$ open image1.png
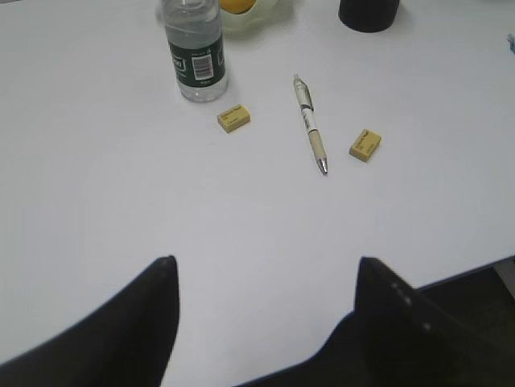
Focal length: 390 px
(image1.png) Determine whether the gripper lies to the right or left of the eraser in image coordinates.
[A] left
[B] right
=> [A]
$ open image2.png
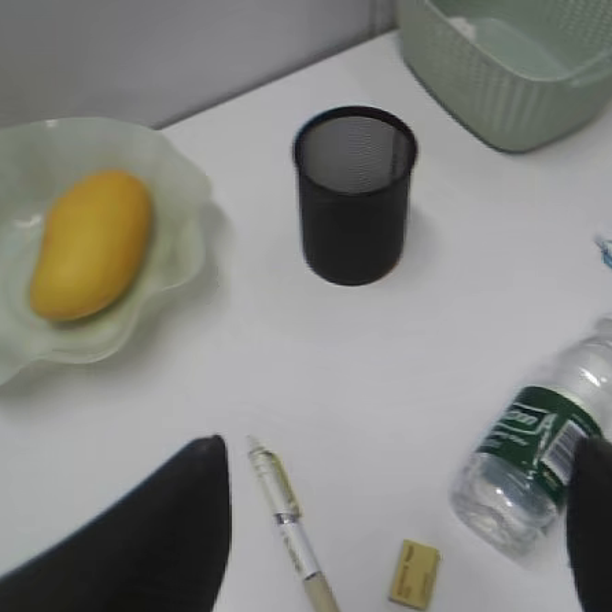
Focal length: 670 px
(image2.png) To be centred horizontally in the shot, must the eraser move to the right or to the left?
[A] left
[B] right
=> [A]
